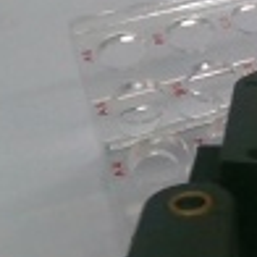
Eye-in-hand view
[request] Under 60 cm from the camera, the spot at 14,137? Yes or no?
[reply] Yes.
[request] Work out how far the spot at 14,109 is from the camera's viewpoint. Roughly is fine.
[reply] 29 cm.
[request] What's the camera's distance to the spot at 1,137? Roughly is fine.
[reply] 28 cm.
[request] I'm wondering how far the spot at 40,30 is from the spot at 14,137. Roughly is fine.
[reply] 7 cm.
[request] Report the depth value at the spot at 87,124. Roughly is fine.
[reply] 27 cm.
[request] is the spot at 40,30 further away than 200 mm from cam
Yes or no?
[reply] Yes.
